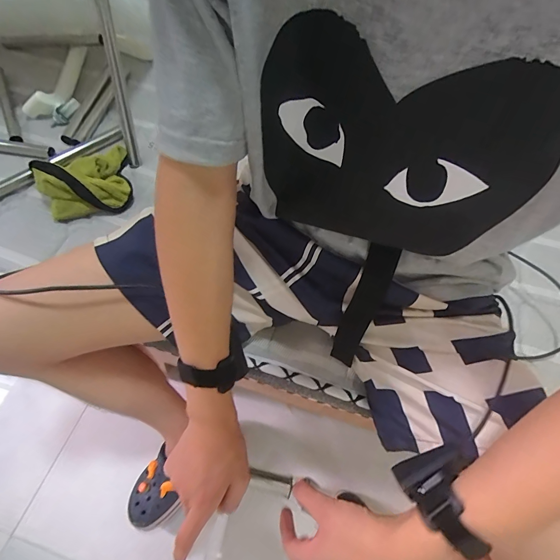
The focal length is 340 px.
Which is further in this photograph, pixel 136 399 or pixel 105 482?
pixel 105 482

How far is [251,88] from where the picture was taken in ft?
0.827

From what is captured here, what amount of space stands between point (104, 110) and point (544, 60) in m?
0.744

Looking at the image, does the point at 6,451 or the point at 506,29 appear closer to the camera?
the point at 506,29

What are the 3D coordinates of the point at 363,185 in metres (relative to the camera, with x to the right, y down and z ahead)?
(0.081, -0.092, 0.330)

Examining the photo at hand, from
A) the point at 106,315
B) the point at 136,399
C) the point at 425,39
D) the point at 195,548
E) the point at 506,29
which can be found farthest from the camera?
the point at 136,399

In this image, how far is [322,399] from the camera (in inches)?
19.16

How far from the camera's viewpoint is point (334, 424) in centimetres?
82.7

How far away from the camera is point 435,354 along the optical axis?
389mm

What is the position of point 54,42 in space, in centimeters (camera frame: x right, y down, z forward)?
(-53.0, -55.8, 80.2)

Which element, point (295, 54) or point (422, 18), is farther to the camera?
point (295, 54)

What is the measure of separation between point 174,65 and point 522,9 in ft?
0.686

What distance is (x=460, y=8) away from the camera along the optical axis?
184mm

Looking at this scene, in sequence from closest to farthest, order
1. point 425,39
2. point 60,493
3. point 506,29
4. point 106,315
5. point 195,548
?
point 506,29, point 425,39, point 195,548, point 106,315, point 60,493

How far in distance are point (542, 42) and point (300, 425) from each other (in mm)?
808

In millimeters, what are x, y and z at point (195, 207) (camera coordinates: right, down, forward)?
(-73, -63, 293)

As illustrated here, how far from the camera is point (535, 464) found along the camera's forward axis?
255 mm

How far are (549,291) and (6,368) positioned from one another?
0.795m

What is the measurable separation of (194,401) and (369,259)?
0.239 meters

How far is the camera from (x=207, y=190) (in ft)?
0.965

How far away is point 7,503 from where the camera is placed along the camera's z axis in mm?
721

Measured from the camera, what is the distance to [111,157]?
606 mm

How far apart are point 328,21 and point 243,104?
10.2 centimetres
